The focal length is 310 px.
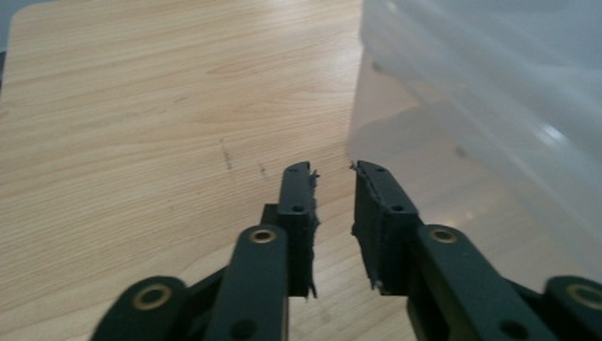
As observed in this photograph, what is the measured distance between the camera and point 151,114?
0.792 feet

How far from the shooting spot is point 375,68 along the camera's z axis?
16.1 cm

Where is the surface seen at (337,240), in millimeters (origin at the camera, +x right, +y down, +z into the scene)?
(22, 43, 187)

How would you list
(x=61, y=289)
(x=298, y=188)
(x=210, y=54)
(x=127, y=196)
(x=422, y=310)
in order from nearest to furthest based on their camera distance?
(x=422, y=310) → (x=298, y=188) → (x=61, y=289) → (x=127, y=196) → (x=210, y=54)

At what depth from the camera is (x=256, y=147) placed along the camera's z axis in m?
0.227

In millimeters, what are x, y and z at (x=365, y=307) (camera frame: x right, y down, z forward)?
(35, 74, 166)

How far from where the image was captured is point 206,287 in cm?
6.6

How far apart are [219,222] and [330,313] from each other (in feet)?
0.276

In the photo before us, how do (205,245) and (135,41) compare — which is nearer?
(205,245)

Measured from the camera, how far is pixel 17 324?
0.156 metres

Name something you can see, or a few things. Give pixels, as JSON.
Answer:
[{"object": "box wall", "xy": [490, 91]}]

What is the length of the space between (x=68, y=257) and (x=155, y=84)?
0.493 ft

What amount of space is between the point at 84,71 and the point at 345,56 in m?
0.235

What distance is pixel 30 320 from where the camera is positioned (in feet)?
0.514

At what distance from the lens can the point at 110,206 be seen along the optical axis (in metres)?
0.195

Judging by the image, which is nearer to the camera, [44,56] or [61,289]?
[61,289]

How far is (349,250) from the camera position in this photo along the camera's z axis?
184 mm

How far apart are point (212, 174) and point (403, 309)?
145 millimetres
